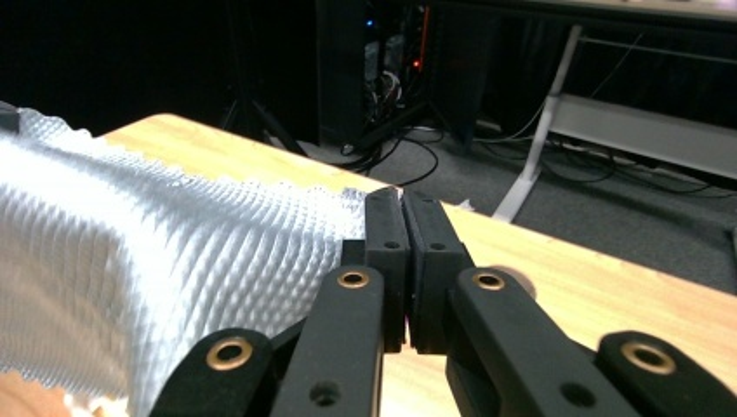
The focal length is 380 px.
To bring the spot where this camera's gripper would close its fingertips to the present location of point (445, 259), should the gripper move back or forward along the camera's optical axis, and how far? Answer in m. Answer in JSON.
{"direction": "back", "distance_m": 0.035}

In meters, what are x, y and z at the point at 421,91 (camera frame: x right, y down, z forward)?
(0.268, -0.584, 1.886)

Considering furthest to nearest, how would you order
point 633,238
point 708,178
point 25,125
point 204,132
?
point 708,178 → point 633,238 → point 204,132 → point 25,125

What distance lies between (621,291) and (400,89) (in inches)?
61.90

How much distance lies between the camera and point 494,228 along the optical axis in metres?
0.366

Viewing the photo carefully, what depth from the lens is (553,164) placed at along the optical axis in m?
1.656

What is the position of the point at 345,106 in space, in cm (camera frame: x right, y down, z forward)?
(-9.1, -40.6, 151.3)

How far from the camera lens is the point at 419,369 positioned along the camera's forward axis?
0.826 ft

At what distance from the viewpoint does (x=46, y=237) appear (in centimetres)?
12.6

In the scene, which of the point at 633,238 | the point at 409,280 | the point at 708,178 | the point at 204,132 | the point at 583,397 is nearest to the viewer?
the point at 583,397

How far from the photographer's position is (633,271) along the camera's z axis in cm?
32.1

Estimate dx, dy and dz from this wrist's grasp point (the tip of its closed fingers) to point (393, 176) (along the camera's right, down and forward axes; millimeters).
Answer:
(98, -139, 1461)

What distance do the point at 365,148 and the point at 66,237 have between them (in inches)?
59.58

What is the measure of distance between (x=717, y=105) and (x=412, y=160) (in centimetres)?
113.0

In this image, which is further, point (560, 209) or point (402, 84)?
point (402, 84)

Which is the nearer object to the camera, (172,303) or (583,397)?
(583,397)

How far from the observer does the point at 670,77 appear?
1397 mm

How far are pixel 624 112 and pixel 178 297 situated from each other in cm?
150.0

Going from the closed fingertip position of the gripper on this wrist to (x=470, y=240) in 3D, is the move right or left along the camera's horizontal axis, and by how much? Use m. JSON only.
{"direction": "right", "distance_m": 0.086}

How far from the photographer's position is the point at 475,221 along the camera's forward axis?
1.226 feet

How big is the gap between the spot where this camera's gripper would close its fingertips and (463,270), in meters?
0.037

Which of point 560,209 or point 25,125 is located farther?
point 560,209

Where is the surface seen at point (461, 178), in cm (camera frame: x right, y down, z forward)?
(38.7, -12.4, 156.2)

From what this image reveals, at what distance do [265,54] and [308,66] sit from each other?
0.570ft

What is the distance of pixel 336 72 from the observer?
1.439m

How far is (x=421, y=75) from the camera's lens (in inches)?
73.24

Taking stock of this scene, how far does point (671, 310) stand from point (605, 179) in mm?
1489
